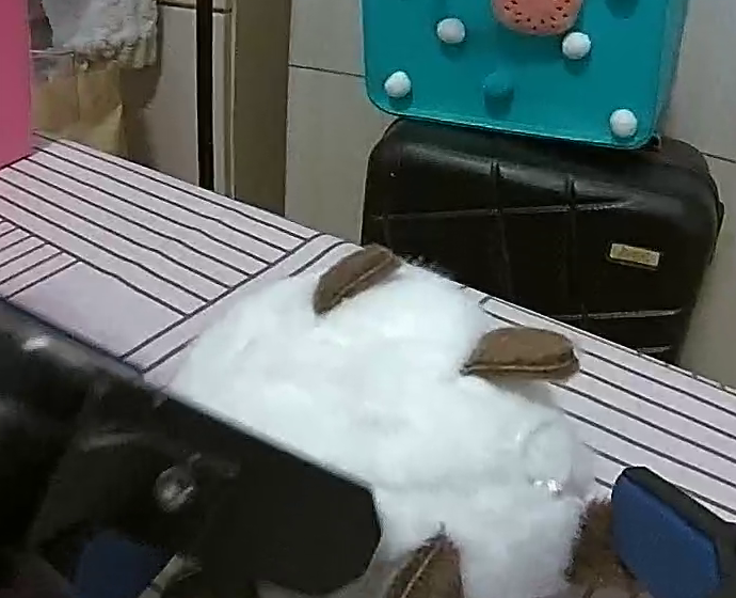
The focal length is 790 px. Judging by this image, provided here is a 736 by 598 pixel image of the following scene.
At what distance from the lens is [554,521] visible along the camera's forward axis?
138mm

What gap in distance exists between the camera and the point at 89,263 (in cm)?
28.9

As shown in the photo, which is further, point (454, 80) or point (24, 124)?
point (454, 80)

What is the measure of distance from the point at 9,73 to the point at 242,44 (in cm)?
92.9

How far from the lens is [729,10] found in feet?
2.565

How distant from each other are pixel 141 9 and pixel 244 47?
0.179m

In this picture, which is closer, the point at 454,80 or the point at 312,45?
the point at 454,80

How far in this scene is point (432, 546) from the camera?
129 millimetres

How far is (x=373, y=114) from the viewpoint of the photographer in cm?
101.1

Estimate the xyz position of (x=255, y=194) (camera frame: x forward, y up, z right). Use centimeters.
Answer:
(134.9, 17.7, -19.3)

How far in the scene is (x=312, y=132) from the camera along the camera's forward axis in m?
1.054

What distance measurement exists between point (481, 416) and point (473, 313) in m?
0.023

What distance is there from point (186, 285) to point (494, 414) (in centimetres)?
17.1

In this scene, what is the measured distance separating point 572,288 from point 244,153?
2.305 ft

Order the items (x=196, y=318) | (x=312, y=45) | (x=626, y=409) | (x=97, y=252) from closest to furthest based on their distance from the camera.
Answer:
(x=626, y=409), (x=196, y=318), (x=97, y=252), (x=312, y=45)

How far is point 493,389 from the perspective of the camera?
141 millimetres

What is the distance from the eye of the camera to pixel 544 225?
2.455ft

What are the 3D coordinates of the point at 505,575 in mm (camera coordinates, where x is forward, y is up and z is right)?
(135, -49, 24)

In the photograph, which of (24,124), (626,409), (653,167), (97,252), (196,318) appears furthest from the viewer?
(653,167)

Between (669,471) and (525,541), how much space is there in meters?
0.101

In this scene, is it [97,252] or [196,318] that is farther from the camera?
[97,252]

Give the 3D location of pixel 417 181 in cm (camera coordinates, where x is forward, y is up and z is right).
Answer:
(77.8, 11.6, 4.8)

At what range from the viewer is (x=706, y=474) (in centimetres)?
21.6
